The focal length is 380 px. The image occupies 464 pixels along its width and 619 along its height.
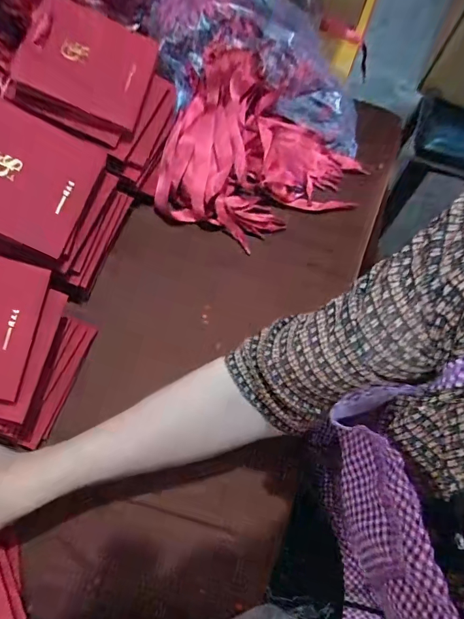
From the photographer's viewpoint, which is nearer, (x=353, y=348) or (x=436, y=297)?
(x=436, y=297)

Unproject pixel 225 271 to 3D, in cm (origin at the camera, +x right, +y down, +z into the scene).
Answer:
(-1.3, -4.6, 54.1)

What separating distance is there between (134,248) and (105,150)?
11.7 cm

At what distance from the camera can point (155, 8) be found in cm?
62.1

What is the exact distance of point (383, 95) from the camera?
1.452m

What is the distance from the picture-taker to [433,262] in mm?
222

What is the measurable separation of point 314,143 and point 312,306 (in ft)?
0.715

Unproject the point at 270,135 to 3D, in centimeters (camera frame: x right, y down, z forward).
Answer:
(4.5, -21.8, 55.1)

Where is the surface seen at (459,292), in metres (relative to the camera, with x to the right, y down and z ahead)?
(0.113, -0.006, 0.210)

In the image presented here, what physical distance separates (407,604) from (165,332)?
0.435 meters

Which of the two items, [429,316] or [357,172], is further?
[357,172]

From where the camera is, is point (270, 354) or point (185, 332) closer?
point (270, 354)

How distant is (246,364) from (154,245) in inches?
10.81

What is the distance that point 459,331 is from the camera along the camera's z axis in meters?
0.214

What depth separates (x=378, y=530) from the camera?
0.832ft

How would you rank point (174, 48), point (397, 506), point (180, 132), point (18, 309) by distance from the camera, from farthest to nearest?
point (174, 48) → point (180, 132) → point (18, 309) → point (397, 506)

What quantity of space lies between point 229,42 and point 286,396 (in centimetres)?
50.5

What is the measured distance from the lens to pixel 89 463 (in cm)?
29.8

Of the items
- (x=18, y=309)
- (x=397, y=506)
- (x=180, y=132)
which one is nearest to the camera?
(x=397, y=506)

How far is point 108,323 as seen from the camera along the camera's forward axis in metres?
0.559

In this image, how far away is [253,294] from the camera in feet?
1.816

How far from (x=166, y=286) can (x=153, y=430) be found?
0.275 m

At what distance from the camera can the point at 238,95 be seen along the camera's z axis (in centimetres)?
53.0
